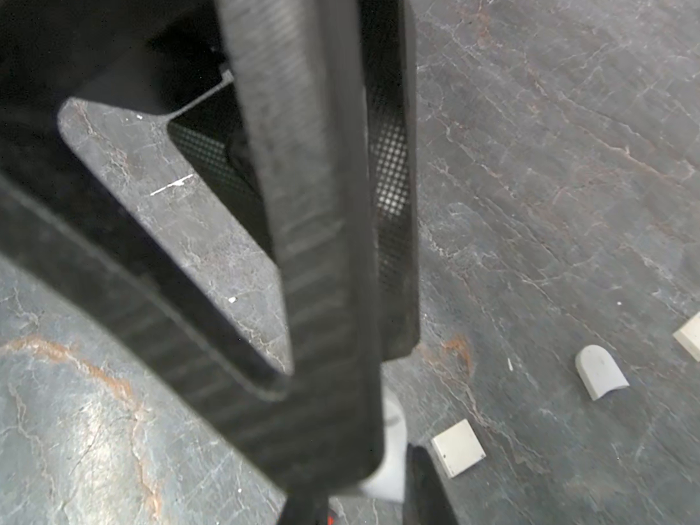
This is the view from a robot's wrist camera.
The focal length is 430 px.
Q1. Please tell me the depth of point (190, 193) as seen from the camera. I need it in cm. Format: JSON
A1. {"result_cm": 25.5}

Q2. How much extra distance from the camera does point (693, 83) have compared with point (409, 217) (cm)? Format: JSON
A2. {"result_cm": 20.7}

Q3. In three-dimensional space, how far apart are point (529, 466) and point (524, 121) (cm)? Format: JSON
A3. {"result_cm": 19.9}

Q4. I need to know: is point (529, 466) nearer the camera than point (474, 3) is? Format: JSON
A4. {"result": true}

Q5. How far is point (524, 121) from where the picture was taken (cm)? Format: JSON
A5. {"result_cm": 28.3}

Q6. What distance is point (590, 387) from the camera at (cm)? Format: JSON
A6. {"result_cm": 20.5}

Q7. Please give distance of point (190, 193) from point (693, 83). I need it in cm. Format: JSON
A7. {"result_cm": 36.3}

